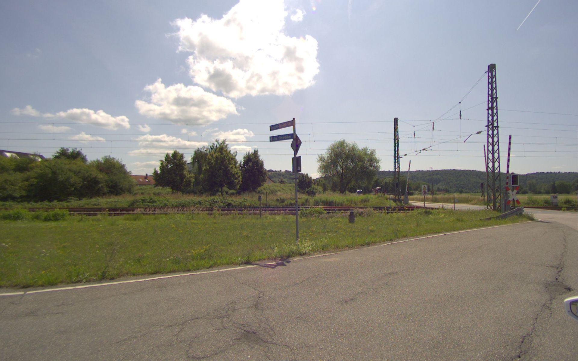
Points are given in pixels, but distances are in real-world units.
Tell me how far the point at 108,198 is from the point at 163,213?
21.2 metres

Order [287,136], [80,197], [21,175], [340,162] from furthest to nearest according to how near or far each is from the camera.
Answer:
1. [340,162]
2. [21,175]
3. [80,197]
4. [287,136]

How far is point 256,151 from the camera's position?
57471mm

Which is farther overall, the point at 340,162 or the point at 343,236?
the point at 340,162

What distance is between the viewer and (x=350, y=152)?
60.8 metres

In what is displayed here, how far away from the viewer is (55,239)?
9.34m

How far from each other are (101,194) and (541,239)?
50.1m

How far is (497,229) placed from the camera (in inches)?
447

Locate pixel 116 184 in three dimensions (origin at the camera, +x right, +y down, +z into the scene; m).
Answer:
(-26.63, 0.31, 45.31)

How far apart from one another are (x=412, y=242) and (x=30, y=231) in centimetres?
1444

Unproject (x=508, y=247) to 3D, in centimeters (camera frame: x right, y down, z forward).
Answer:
(554, 159, 757)

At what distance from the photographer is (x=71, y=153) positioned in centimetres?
5133

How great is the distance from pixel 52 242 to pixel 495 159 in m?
26.7

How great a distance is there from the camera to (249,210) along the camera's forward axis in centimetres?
2473

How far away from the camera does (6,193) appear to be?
128 feet

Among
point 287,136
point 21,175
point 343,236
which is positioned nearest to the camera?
point 287,136

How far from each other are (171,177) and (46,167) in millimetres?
15820

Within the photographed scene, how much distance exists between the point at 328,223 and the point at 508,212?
37.5ft

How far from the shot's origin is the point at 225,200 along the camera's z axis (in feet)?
123

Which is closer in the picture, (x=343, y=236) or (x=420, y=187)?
(x=343, y=236)

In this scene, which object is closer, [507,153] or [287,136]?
[287,136]

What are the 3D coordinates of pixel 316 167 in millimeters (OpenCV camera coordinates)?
(5590, -3247, 65652)

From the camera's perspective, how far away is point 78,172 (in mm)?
43112
